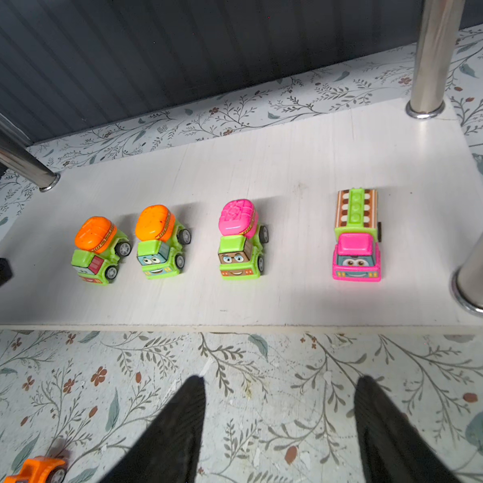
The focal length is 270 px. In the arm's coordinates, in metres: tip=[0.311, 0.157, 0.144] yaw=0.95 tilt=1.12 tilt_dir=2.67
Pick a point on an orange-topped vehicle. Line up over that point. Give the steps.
Orange-topped vehicle: pixel (102, 244)
Where the gripper would land: (329, 419)
Gap right in the image ≈ -0.167 m
Gap up in the image ≈ 0.117 m
Image right, in the arm's axes = (cos(yaw), sin(yaw)) = (cos(0.95), sin(0.95)) = (0.582, 0.813)
Image up, in the arm's axes = (-sin(yaw), cos(yaw)) = (-0.813, 0.582)
Move = gap right * image right + gap up * image up = -0.167 * (0.582, 0.813) + 0.117 * (-0.813, 0.582) = (-0.192, -0.068) m
Goal = tip + move = (0.311, 0.157) + (-0.192, -0.068) = (0.119, 0.089) m
Length of the move = sqrt((-0.192)^2 + (-0.068)^2) = 0.204 m
Already lined up (within 0.02 m)? 0.204 >= 0.02, so no
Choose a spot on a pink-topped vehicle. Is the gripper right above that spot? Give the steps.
Pink-topped vehicle: pixel (357, 225)
Where the gripper would land: (329, 419)
Gap right in the image ≈ 0.039 m
Gap up in the image ≈ 0.083 m
Image right, in the arm's axes = (cos(yaw), sin(yaw)) = (cos(0.95), sin(0.95)) = (0.582, 0.813)
Image up, in the arm's axes = (-sin(yaw), cos(yaw)) = (-0.813, 0.582)
Move = gap right * image right + gap up * image up = 0.039 * (0.582, 0.813) + 0.083 * (-0.813, 0.582) = (-0.045, 0.080) m
Goal = tip + move = (0.311, 0.157) + (-0.045, 0.080) = (0.266, 0.237) m
Length of the move = sqrt((-0.045)^2 + 0.080^2) = 0.092 m
Lined up (within 0.02 m)? 0.092 >= 0.02, so no
